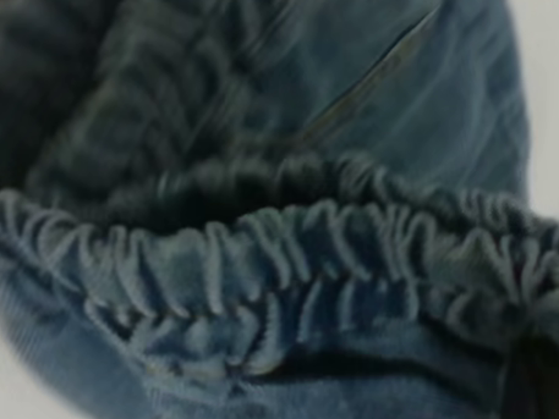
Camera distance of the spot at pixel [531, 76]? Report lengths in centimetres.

It's 39.1 cm away.

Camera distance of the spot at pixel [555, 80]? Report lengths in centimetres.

It's 42.4 cm away.

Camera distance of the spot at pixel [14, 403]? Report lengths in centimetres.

It's 21.5 cm away.

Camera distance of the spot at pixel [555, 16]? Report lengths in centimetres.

It's 37.8 cm away.

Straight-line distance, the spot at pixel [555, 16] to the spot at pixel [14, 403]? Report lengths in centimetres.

Looks like 31.0 cm.

